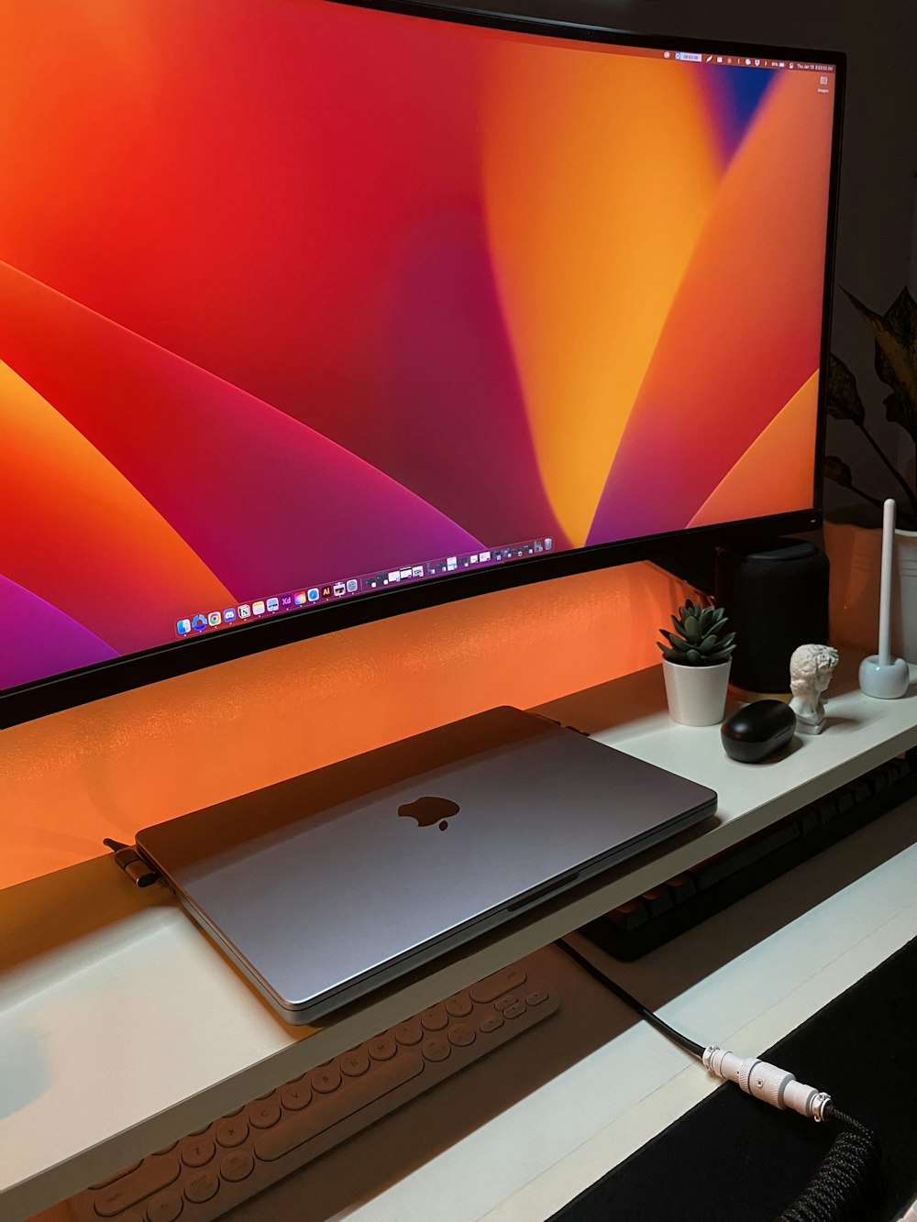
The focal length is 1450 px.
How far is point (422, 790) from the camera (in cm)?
90.1
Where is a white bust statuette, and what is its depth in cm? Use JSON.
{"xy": [811, 685], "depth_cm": 100.6}
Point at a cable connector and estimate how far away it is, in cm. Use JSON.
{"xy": [767, 1083], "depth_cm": 79.7}
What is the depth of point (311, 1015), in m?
0.728
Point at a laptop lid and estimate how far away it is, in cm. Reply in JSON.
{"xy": [411, 850], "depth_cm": 83.5}
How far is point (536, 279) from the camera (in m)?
0.922
